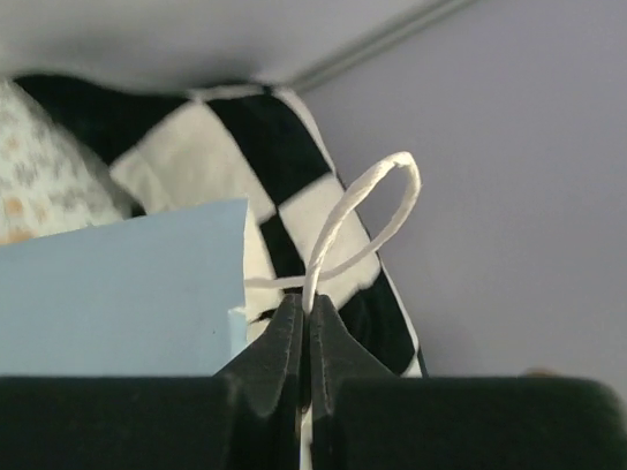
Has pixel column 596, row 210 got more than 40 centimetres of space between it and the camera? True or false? true
